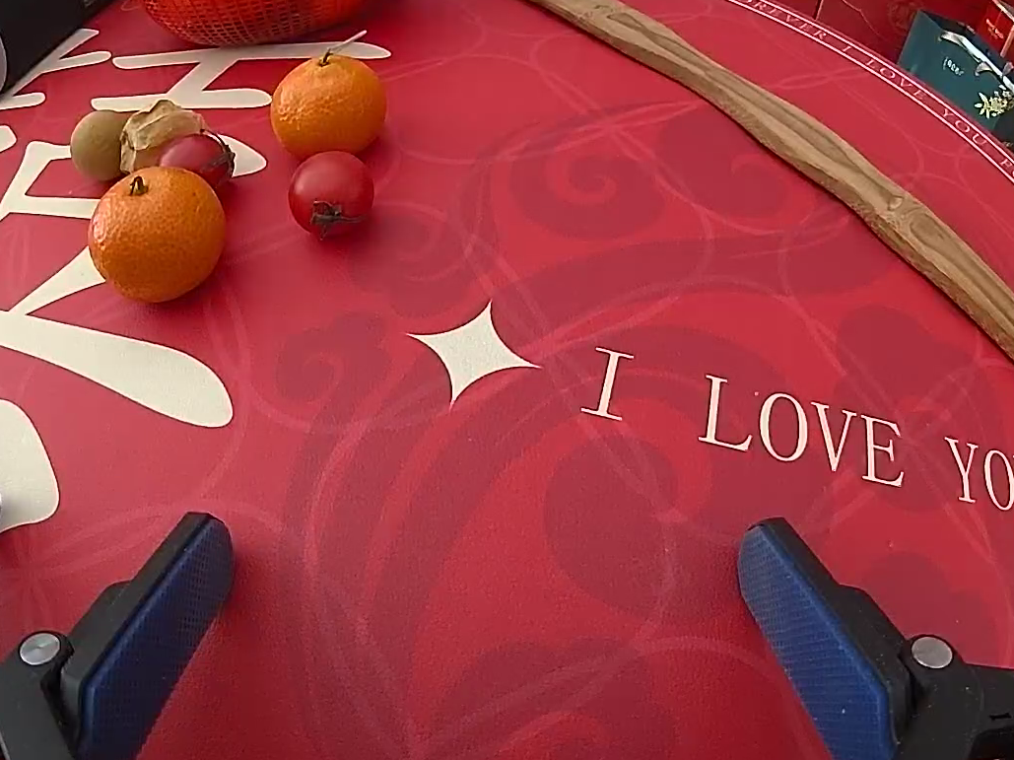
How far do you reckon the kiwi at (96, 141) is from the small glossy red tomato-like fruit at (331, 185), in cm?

9.8 centimetres

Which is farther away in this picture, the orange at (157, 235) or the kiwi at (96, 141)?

the kiwi

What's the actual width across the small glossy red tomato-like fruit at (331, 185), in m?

0.022 metres

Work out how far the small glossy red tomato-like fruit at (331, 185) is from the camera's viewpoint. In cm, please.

14.9 centimetres

